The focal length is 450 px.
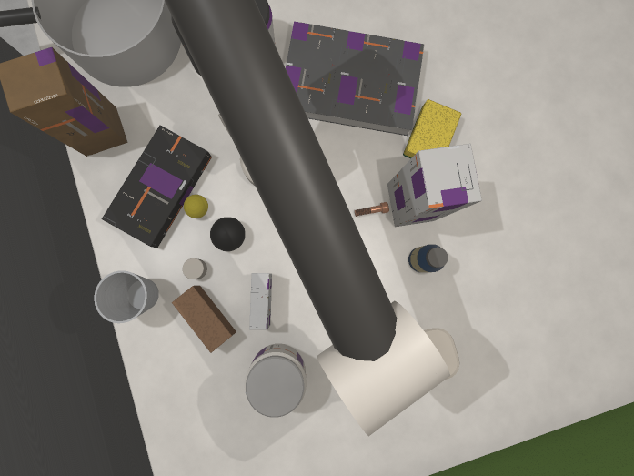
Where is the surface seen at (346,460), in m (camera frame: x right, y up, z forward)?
(0.047, -0.358, 0.746)

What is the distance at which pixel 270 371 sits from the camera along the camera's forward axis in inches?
25.28

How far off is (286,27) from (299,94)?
0.144 metres

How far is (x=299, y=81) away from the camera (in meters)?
0.765

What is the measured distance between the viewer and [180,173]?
73.7 centimetres

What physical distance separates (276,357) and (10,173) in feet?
2.490

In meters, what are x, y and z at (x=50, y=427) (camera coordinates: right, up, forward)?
(-0.501, -0.356, 0.864)

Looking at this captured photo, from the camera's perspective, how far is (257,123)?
1.043 feet

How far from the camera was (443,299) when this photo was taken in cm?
77.5

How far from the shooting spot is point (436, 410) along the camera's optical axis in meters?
0.759

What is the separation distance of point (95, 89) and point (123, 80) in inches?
2.99

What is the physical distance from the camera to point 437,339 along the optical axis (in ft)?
1.663

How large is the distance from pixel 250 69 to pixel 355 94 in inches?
19.23

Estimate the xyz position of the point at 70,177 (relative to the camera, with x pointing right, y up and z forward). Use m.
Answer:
(-0.696, 0.172, 1.275)

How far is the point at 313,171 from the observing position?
332 millimetres

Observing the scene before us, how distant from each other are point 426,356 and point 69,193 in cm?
118.2

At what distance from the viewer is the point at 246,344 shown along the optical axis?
0.755 meters
